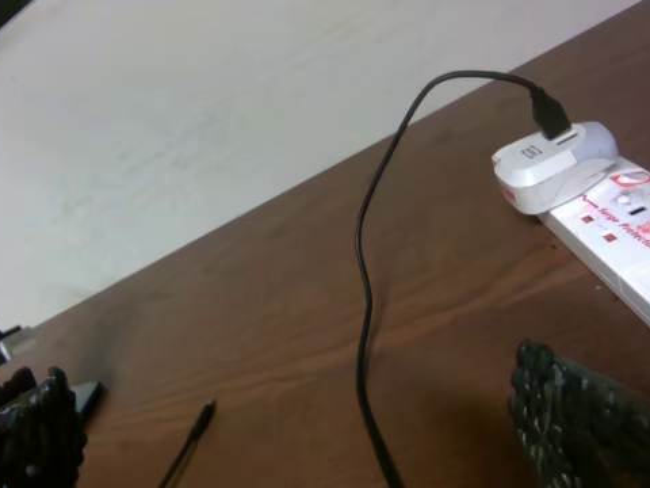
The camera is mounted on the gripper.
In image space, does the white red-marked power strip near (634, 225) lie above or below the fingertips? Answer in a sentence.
The white red-marked power strip near (634, 225) appears above the fingertips in the image.
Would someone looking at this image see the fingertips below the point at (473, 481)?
No.
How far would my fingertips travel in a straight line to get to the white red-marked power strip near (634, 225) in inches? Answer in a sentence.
I'd put it at 10.0 inches.
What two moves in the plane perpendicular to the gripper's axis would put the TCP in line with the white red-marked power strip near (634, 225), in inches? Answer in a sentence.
Move the gripper 7.8 inches to the right and 0.9 inches down.
